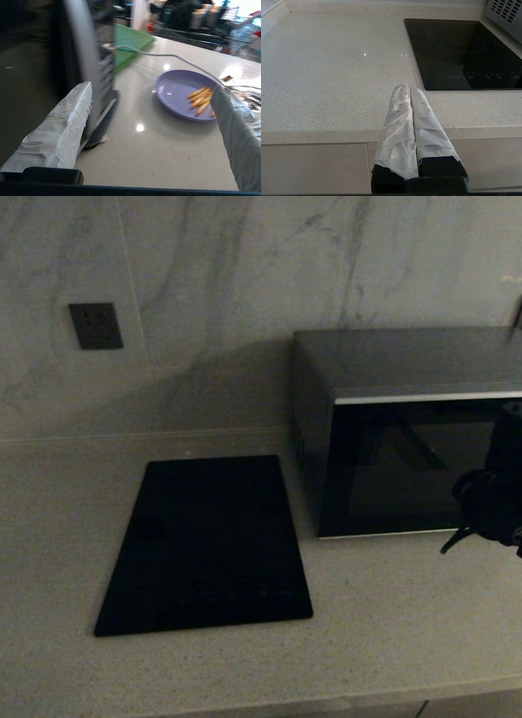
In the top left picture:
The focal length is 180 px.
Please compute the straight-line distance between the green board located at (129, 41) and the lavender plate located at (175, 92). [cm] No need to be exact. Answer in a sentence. They're about 29 cm apart.
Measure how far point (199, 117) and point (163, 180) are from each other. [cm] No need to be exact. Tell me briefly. 19 cm or so.
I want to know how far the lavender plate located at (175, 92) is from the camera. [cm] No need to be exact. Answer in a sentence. Its depth is about 50 cm.
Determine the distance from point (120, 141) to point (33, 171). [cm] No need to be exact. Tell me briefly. Roughly 32 cm in a straight line.
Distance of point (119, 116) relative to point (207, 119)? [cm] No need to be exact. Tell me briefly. Looks like 21 cm.
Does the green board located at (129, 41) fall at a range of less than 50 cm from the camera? No
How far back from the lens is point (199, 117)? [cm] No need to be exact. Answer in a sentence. I'd estimate 43 cm.
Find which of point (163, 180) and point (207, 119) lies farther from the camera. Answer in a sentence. Point (207, 119) is more distant.
